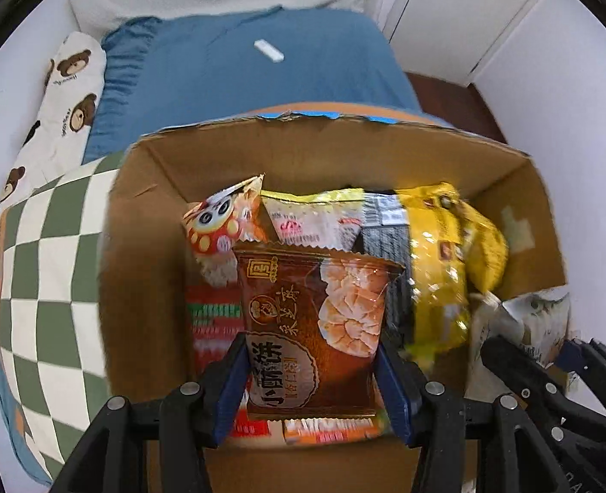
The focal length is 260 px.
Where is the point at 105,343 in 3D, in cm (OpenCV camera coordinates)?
(-10.8, 5.0, 10.6)

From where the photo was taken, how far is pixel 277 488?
0.124 metres

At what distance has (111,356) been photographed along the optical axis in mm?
108

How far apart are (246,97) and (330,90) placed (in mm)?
261

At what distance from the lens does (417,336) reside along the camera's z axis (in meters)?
0.189

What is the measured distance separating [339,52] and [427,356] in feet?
3.342

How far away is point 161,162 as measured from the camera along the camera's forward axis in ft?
0.532

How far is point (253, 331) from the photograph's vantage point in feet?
0.316

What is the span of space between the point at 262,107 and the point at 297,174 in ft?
2.023

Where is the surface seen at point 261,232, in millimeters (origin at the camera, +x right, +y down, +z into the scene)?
(-30, -10, 189)

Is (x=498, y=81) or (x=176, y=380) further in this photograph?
(x=498, y=81)

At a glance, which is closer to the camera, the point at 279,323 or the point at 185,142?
the point at 279,323

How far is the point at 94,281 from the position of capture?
20.0cm

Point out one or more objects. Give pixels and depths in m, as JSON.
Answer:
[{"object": "blue bedspread", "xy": [244, 75], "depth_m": 0.723}, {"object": "open cardboard box", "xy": [145, 277], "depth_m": 0.156}, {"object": "dark grey barcoded pack", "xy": [383, 229], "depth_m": 0.208}, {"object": "large crumpled yellow bag", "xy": [446, 259], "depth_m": 0.195}]

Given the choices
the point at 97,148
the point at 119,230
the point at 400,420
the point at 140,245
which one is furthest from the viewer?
the point at 97,148

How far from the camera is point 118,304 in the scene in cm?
12.5

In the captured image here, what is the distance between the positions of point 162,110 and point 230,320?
0.776m

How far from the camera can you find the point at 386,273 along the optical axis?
97 millimetres
